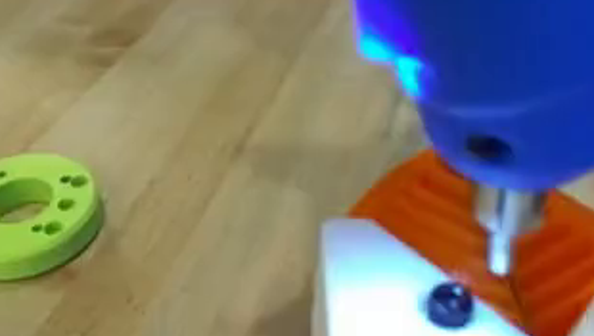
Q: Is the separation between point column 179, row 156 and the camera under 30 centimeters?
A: nope
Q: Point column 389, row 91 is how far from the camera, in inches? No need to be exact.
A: 20 inches
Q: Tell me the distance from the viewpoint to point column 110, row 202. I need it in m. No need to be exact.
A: 0.42 meters
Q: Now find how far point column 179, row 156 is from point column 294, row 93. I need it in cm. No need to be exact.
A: 11 centimeters
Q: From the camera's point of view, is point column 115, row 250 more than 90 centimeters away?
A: nope
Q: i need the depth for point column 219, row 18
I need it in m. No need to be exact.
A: 0.61 meters
